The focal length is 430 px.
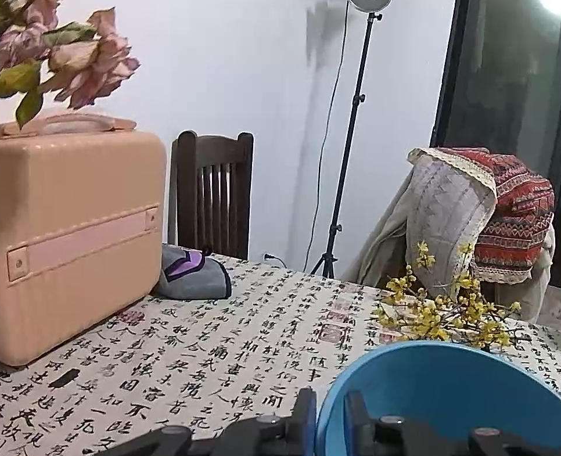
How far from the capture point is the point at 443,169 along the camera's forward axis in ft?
4.09

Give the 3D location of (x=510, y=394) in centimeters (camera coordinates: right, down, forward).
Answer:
(11.9, 8.5, 19.2)

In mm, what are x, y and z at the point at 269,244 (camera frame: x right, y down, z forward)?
(-49, 73, 1898)

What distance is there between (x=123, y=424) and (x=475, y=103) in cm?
218.0

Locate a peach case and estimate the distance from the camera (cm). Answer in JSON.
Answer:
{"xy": [57, 232], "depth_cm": 43.0}

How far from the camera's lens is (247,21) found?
47.84 inches

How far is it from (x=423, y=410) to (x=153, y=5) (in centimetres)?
86.7

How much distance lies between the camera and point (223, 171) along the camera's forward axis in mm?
1240

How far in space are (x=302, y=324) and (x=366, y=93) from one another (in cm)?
153.9

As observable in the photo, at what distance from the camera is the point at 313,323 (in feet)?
2.09

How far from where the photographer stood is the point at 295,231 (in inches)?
82.30

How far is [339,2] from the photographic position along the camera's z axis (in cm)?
184.1

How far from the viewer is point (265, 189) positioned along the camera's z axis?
5.671ft

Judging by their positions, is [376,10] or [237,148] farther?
[376,10]

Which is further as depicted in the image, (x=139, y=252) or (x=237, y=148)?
(x=237, y=148)

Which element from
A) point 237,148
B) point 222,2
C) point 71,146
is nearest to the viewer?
point 71,146

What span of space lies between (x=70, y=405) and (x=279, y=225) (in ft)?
5.41

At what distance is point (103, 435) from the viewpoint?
0.34 metres
